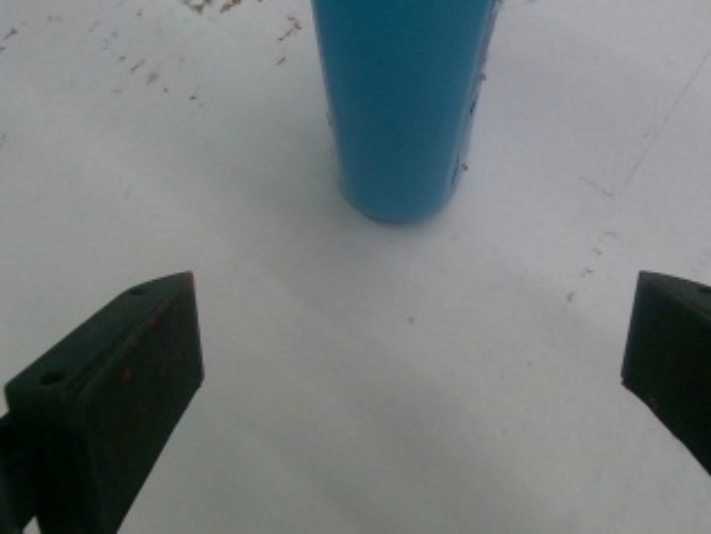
Tell me how far into the scene the spot at pixel (210, 321) sits, measured from the camera. Give it in cm. Leave out the unit.
23.8
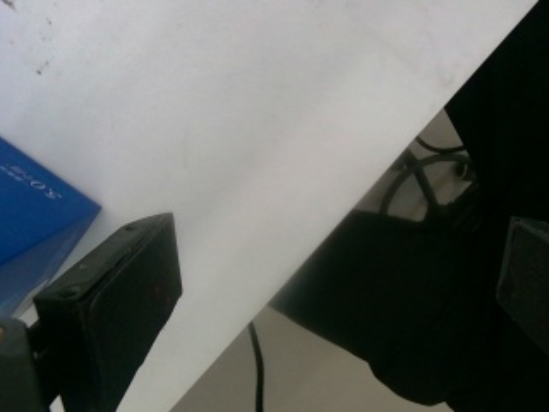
Tell me how far into the scene the spot at pixel (278, 121) sits, measured from the camera. Give it in cm. Leave out the unit.
24.6
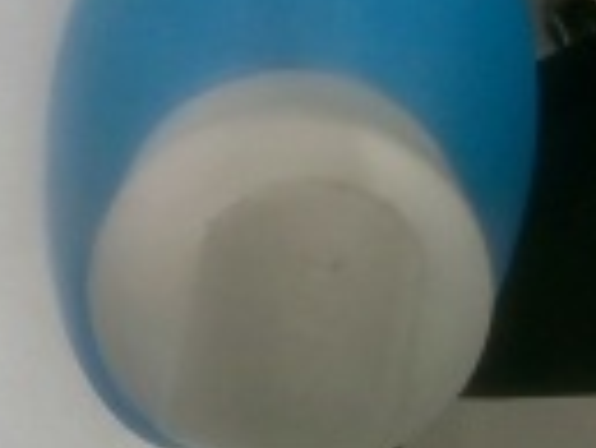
Tell me how far into the scene the spot at pixel (25, 177) sits, measured from the camera. Give it in cm. Leave out the unit.
34.1
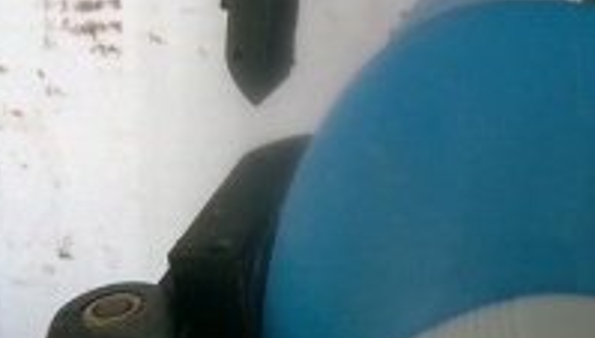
Tell me how far into the scene the spot at pixel (366, 237) sits, measured from the camera. Give it in cm. Leave out the unit.
6.9
